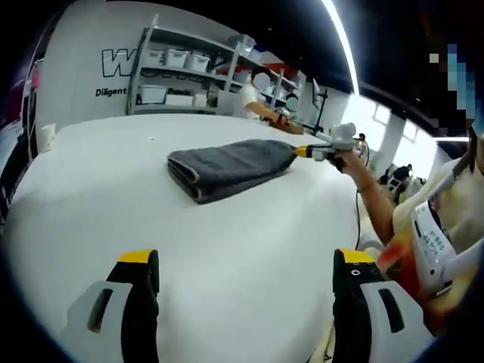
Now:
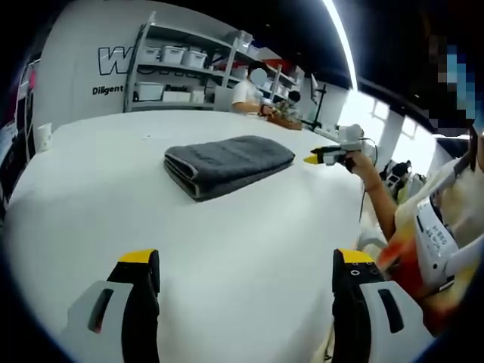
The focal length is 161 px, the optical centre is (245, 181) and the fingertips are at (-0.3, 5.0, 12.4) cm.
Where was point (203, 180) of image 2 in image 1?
[205, 184]
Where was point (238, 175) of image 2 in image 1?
[239, 179]
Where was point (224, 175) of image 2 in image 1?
[225, 179]
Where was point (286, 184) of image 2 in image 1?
[286, 188]
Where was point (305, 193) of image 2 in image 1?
[305, 198]
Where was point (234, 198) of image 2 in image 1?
[235, 201]
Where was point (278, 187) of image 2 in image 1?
[279, 191]
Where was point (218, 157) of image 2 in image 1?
[219, 161]
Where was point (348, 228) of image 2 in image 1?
[346, 232]
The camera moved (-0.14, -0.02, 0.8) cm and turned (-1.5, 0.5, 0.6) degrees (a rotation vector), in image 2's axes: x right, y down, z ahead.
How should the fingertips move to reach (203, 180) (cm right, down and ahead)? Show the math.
Match in image 1: (205, 184)
Lens distortion: small
Corrected for the turn = (205, 184) rotated by (1.5, -0.5, -0.6) degrees = (204, 180)
Parallax in x = 204 − 203 = 1 px, too small to triangulate
Depth ≈ 23.7 cm
Right of the camera = (x − centre x) × depth ÷ focal length = (203 − 245) × 23.7 ÷ 161 = -6.2 cm
Down from the camera = (y − centre y) × depth ÷ focal length = (180 − 181) × 23.7 ÷ 161 = -0.1 cm
Offset = (right, down, depth) − fingertips = (-6.2, -0.1, 23.7) − (-0.3, 5.0, 12.4) = (-5.9, -5.1, 11.3) cm
Between the fingers? no
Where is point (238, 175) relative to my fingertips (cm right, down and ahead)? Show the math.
Match in image 1: (239, 179)
Lens distortion: small
Corrected for the turn = (239, 179) rotated by (1.5, -0.5, -0.6) degrees = (238, 175)
Parallax in x = 238 − 238 = 0 px, too small to triangulate
Depth ≈ 29.3 cm
Right of the camera = (x − centre x) × depth ÷ focal length = (238 − 245) × 29.3 ÷ 161 = -1.3 cm
Down from the camera = (y − centre y) × depth ÷ focal length = (175 − 181) × 29.3 ÷ 161 = -1.1 cm
Offset = (right, down, depth) − fingertips = (-1.3, -1.1, 29.3) − (-0.3, 5.0, 12.4) = (-1.0, -6.1, 16.9) cm
Between the fingers? no
